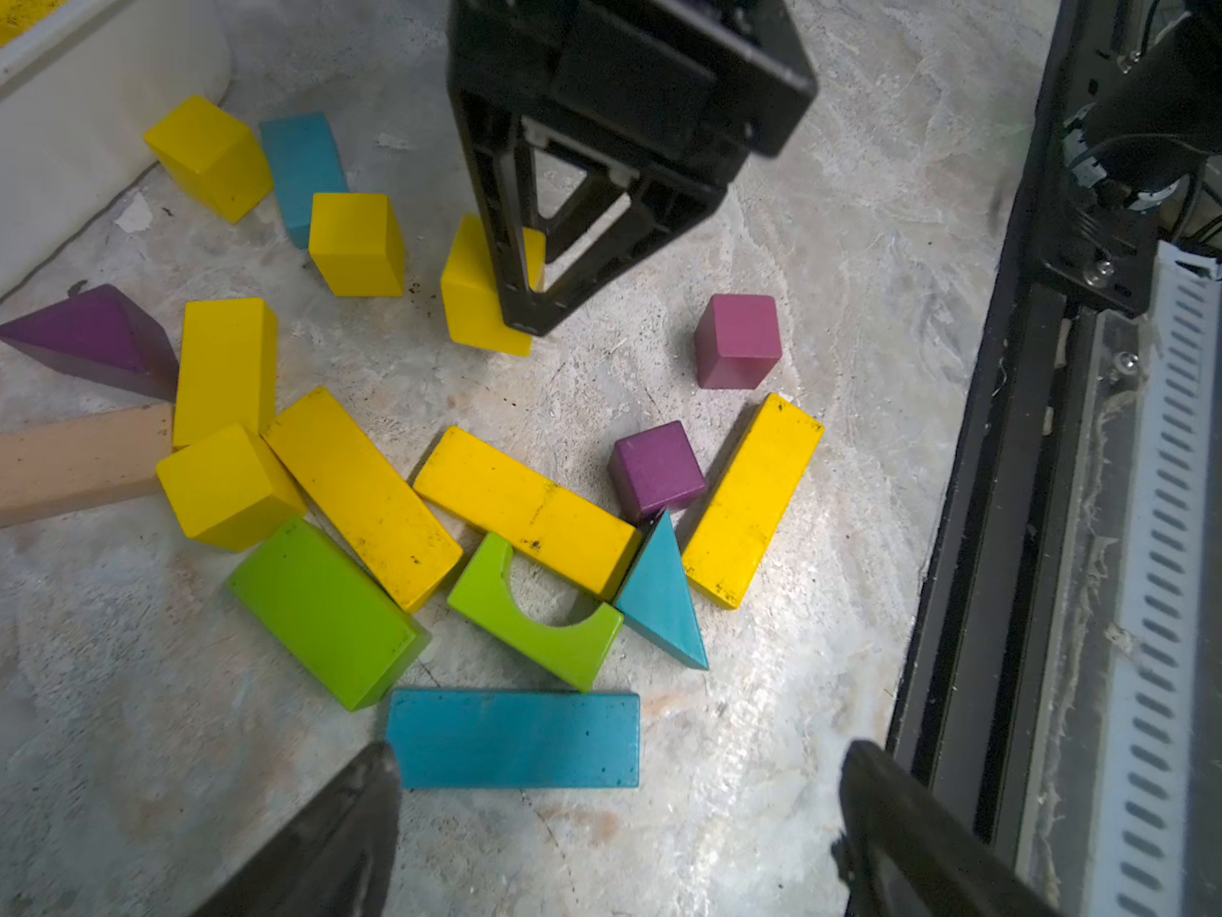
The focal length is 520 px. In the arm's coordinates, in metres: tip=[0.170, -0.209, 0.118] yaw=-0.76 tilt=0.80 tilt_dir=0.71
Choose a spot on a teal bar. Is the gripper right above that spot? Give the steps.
Teal bar: pixel (515, 738)
Where the gripper would land: (592, 706)
Gap right in the image ~ -0.028 m
Gap up in the image ~ -0.010 m
Image right, in the arm's axes = (cos(yaw), sin(yaw)) = (cos(-0.76), sin(-0.76)) = (0.725, -0.689)
Image up, in the arm's axes = (-sin(yaw), cos(yaw)) = (0.689, 0.725)
Move = gap right * image right + gap up * image up = -0.028 * (0.725, -0.689) + (-0.010) * (0.689, 0.725) = (-0.027, 0.012) m
Goal = tip + move = (0.170, -0.209) + (-0.027, 0.012) = (0.143, -0.197) m
Length of the move = sqrt((-0.027)**2 + 0.012**2) = 0.030 m
Lined up (within 0.02 m)? 0.030 >= 0.02, so no
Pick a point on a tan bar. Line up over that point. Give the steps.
Tan bar: pixel (30, 472)
Where the gripper would land: (592, 706)
Gap right in the image ~ -0.206 m
Gap up in the image ~ 0.076 m
Image right, in the arm's axes = (cos(yaw), sin(yaw)) = (cos(-0.76), sin(-0.76)) = (0.725, -0.689)
Image up, in the arm's axes = (-sin(yaw), cos(yaw)) = (0.689, 0.725)
Move = gap right * image right + gap up * image up = -0.206 * (0.725, -0.689) + 0.076 * (0.689, 0.725) = (-0.097, 0.197) m
Goal = tip + move = (0.170, -0.209) + (-0.097, 0.197) = (0.073, -0.012) m
Length of the move = sqrt((-0.097)**2 + 0.197**2) = 0.220 m
Lined up before the move (within 0.02 m)? 0.220 >= 0.02, so no
